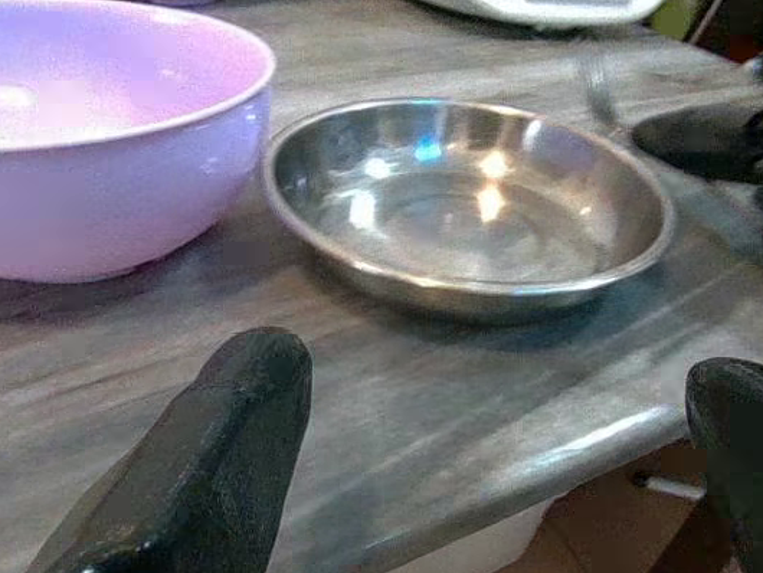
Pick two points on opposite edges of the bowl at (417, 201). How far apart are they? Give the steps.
True size ≈ 14.0 cm
Opposite edges: (266, 176), (668, 243)
Size in pixels = √((668 − 266)² + (243 − 176)²) = 408 px
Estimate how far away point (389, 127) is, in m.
0.263
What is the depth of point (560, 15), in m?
0.509
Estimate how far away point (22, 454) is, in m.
0.144
